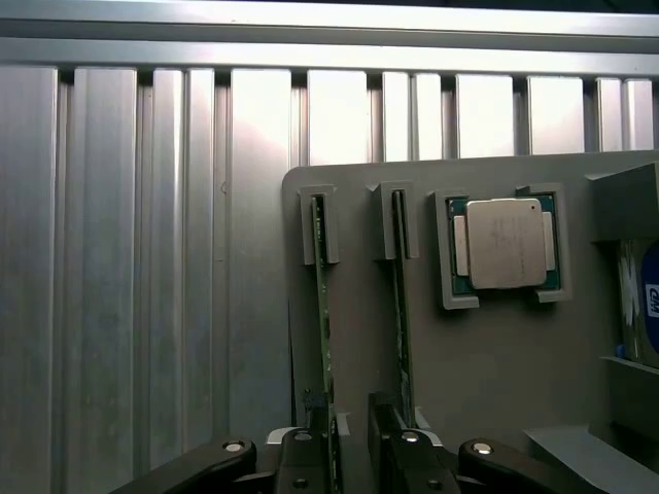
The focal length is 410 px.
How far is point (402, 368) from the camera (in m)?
0.192
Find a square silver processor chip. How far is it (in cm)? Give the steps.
Location: (505, 226)
Edge pixels: (503, 198), (509, 287)
Size in pixels = √((509 - 503)² + (287 - 198)²) = 89 px
Actual size ≈ 4.2 cm
Distance from the camera = focal length · actual size / size in pixels = 410 · 4.2 / 89 = 19.3 cm
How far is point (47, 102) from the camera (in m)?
0.206
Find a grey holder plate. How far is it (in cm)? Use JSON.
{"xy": [509, 365], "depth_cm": 20.4}
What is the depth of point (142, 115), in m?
0.211
